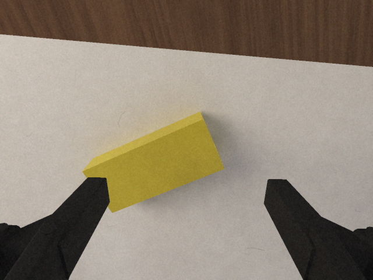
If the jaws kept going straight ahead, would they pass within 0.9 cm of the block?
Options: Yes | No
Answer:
No
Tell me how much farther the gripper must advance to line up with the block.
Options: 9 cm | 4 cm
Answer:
4 cm
